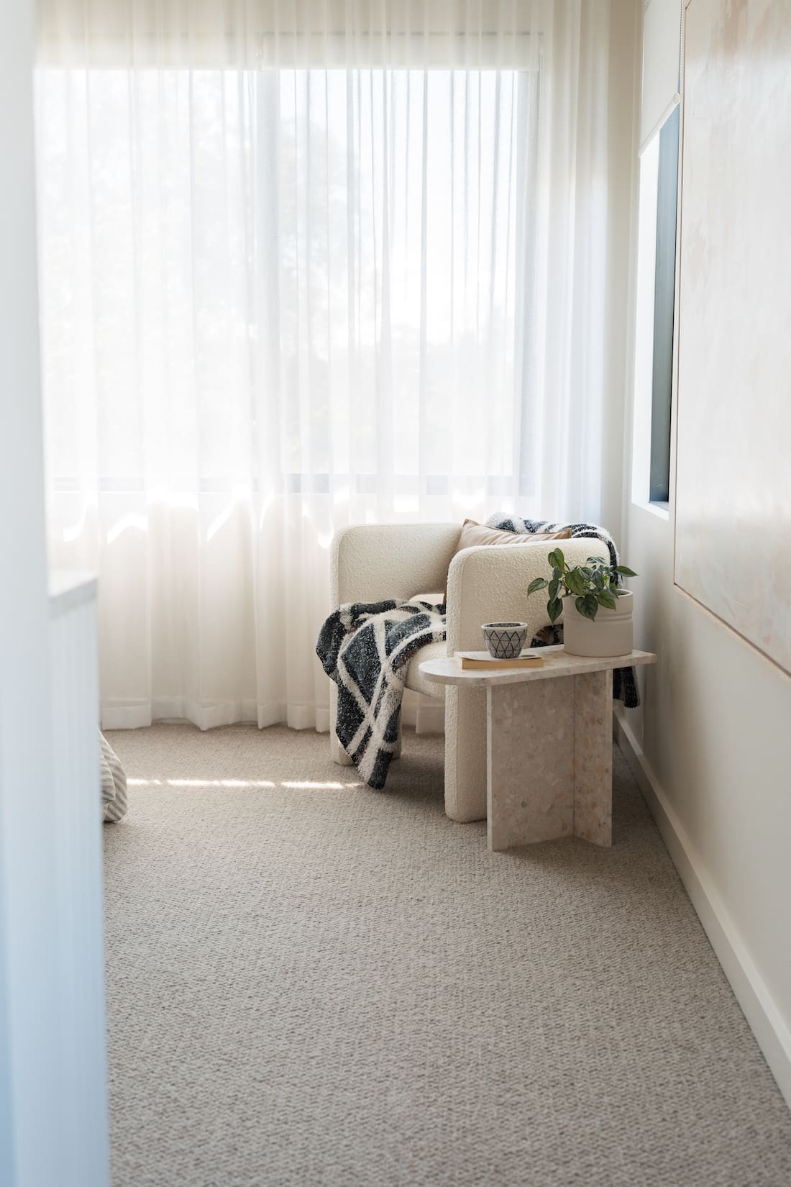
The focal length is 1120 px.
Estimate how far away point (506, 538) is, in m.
3.455
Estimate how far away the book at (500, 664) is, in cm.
275.4
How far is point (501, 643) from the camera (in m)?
2.785
